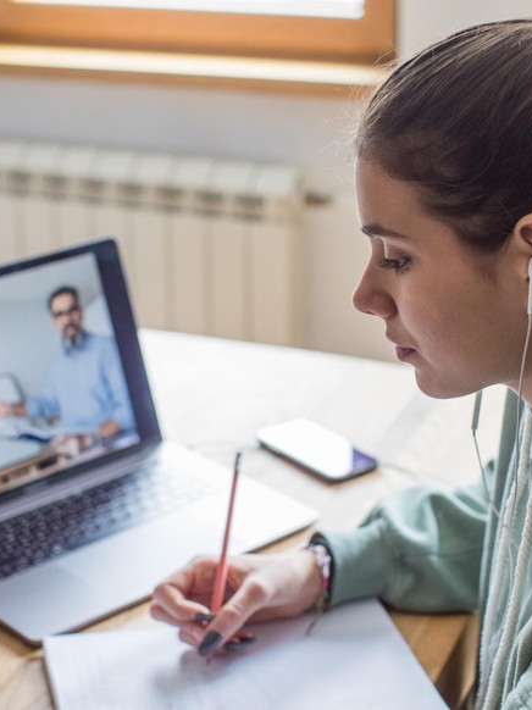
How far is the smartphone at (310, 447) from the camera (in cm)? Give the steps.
Edge pixels: (270, 426), (363, 475)
True size parallel to the image plane ≈ 12.2 cm
Size in the image = √((363 - 270)² + (475 - 426)²) = 105 px
Focal length ≈ 1230 px
Depth = focal length × true size / size in the image = 1230 × 12.2 / 105 = 142.9 cm
